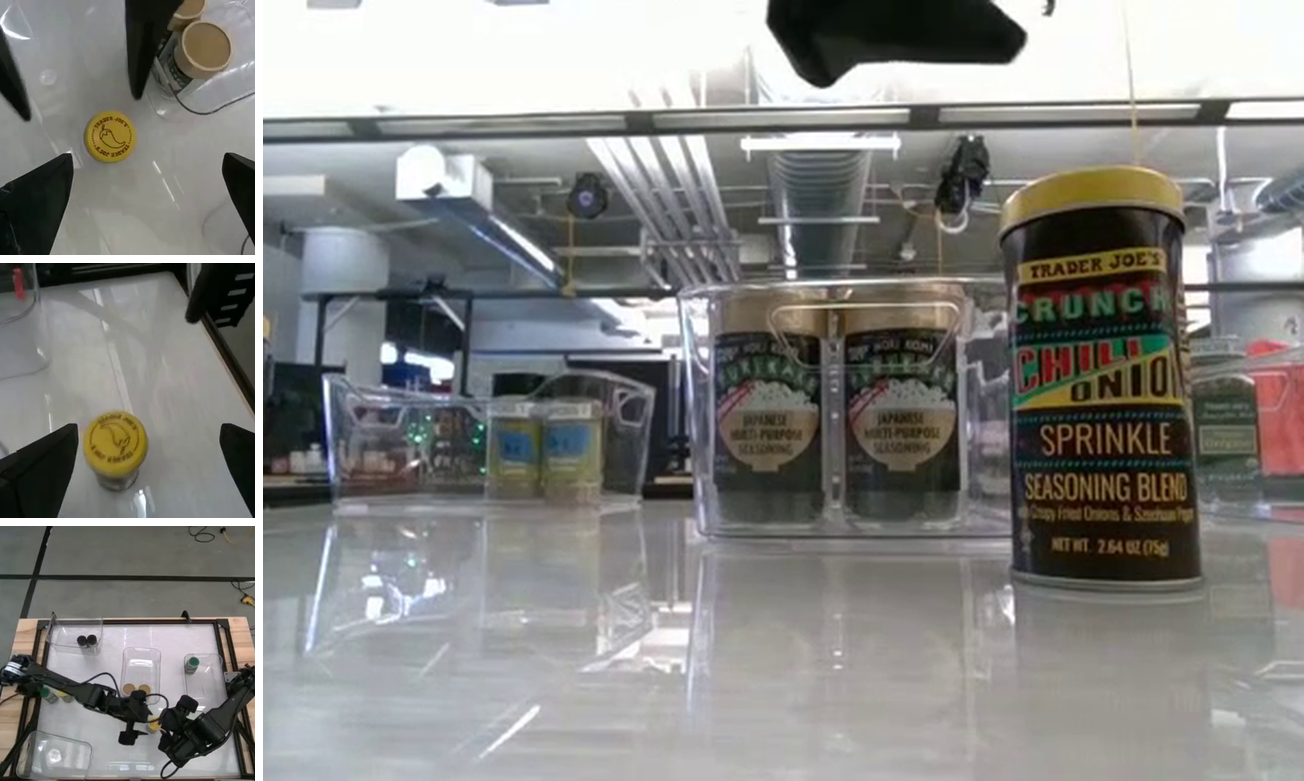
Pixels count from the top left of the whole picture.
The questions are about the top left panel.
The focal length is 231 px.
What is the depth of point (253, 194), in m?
0.085
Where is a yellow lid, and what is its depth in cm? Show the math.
Position in the image: (110, 137)
Edge pixels: (110, 110), (110, 162)
Span in pixels = 162 - 110 = 52 px
Real span ≈ 4.9 cm
Distance from the camera = focal length × real span / span in pixels = 231 × 4.9 / 52 = 21.8 cm
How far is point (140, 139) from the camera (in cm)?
33.0
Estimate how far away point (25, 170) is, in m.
0.302
